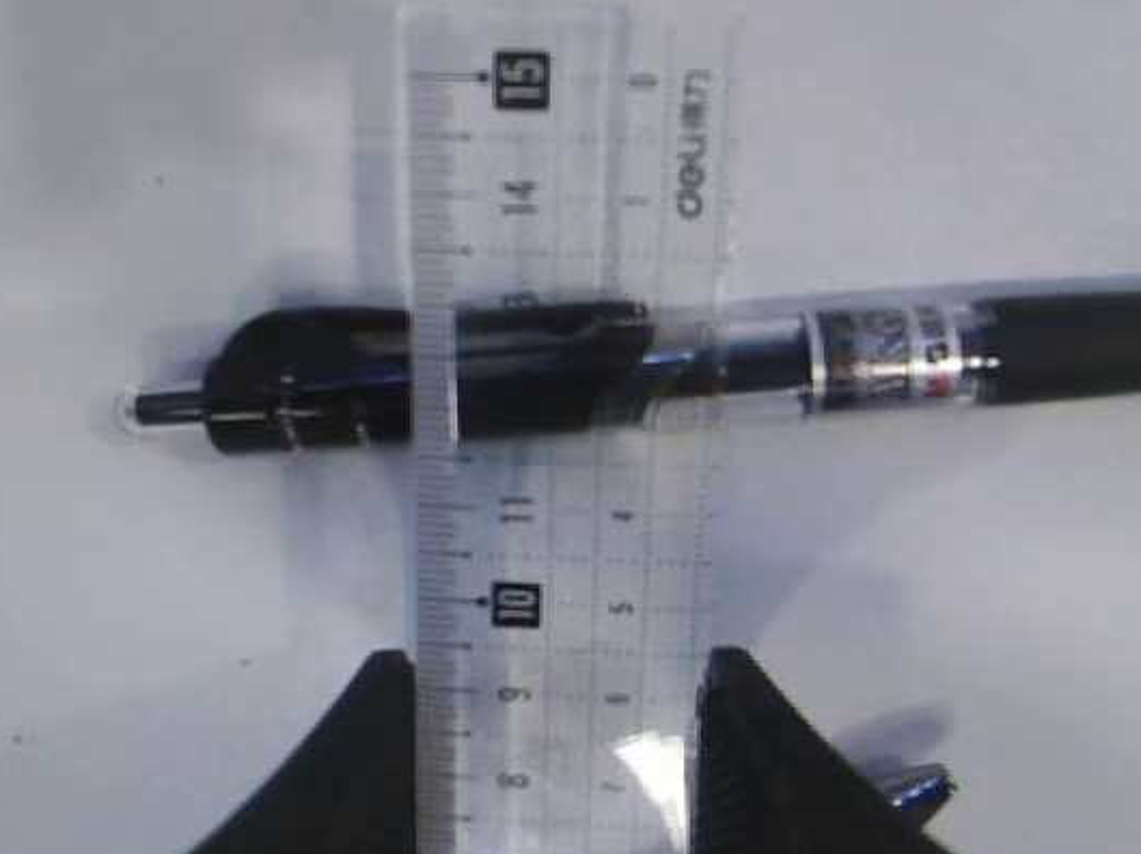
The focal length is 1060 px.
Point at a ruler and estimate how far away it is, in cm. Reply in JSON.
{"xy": [568, 128], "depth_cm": 10.8}
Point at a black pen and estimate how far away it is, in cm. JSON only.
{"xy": [313, 376], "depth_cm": 11.4}
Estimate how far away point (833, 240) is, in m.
0.117
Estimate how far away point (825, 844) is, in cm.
7.8
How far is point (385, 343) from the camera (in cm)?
11.5
